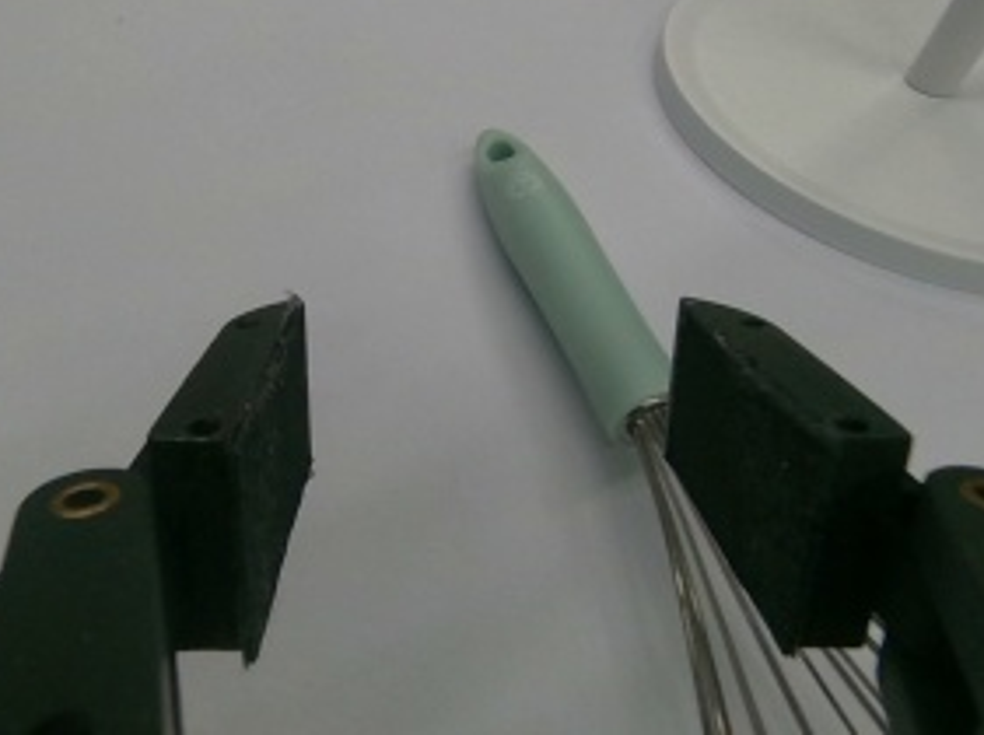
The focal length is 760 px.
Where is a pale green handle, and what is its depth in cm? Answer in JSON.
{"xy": [611, 348], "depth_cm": 18.5}
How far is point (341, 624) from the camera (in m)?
0.164
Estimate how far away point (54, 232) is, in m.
0.238
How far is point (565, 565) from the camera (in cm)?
17.5
